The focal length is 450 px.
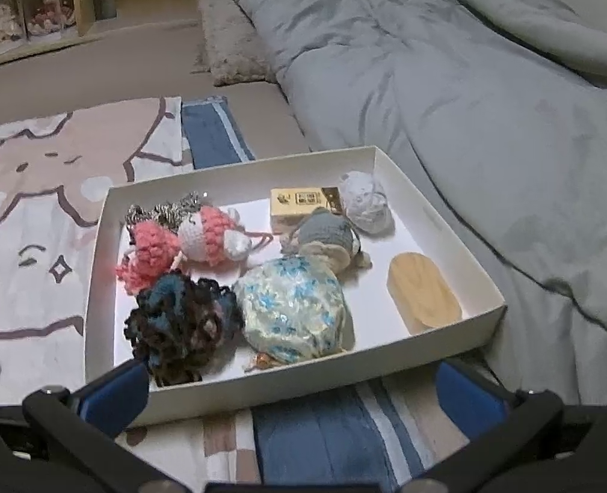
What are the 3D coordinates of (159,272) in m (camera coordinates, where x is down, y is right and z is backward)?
(0.024, -0.132, -0.396)

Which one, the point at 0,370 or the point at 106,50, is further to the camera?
the point at 106,50

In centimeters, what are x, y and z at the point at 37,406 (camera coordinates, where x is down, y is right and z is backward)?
(3.1, -5.2, -7.3)

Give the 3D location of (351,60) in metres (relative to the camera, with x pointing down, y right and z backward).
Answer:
(-0.288, 0.074, -0.647)

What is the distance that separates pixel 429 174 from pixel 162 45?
886 millimetres

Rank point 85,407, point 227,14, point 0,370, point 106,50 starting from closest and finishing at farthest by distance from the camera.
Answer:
point 85,407 → point 0,370 → point 227,14 → point 106,50

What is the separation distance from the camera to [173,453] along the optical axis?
0.903 feet

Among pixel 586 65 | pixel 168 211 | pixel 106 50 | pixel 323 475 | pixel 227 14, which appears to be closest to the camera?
pixel 323 475

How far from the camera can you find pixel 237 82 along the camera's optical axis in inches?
34.68

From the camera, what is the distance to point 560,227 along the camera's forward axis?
30.8 cm

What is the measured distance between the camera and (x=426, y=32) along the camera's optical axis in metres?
0.62

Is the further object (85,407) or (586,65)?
(586,65)

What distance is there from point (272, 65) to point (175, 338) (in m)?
0.61

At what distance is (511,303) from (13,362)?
1.392 feet

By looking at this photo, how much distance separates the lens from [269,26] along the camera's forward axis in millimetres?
768

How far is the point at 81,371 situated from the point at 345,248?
0.25 metres

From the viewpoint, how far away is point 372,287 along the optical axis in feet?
1.33

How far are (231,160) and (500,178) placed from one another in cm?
35.5

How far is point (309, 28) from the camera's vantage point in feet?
2.38

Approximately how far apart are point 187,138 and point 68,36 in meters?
0.83

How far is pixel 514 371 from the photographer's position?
0.31m

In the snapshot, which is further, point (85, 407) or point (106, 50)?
point (106, 50)

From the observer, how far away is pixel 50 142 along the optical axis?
634 mm
